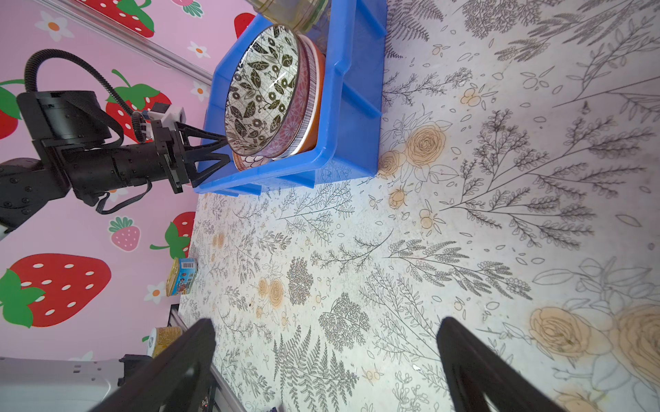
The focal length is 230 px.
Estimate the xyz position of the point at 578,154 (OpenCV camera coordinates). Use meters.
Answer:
(0.166, -0.028, 0.152)

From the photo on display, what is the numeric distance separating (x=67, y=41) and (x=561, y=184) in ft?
3.299

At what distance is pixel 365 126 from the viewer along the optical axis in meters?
0.246

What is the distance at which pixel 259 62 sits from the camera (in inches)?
9.93

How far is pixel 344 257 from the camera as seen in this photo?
27.7cm

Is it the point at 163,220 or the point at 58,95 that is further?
the point at 163,220

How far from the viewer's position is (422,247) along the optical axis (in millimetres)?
213

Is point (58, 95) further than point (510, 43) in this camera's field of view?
Yes

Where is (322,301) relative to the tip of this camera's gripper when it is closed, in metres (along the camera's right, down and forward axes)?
(-0.003, 0.068, 0.197)

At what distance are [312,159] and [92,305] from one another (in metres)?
0.811

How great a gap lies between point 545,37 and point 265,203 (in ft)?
1.305

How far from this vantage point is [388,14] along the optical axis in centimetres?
29.2

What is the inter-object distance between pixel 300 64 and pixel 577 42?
198 mm

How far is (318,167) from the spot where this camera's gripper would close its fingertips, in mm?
132

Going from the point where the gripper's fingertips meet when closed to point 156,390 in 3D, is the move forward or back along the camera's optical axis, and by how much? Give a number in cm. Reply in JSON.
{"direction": "back", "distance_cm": 3.0}

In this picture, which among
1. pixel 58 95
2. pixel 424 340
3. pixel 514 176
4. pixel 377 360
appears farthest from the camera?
pixel 58 95

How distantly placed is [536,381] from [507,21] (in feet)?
0.839

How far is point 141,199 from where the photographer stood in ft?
2.293

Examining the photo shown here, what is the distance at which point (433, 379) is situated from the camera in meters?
0.189

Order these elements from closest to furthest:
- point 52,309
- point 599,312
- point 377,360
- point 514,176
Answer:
point 599,312 → point 514,176 → point 377,360 → point 52,309

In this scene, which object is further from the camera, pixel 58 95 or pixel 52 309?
pixel 52 309

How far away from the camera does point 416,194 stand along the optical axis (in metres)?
0.226

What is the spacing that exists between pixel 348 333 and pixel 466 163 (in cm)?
20.0

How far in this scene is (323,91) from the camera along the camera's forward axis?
7.81 inches

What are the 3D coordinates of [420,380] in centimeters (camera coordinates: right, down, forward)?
(8.0, 14.3, 19.6)

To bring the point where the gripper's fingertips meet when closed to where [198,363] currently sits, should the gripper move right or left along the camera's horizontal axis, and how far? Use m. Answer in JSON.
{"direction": "left", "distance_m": 0.045}

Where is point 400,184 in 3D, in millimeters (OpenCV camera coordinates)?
(77, -16, 241)
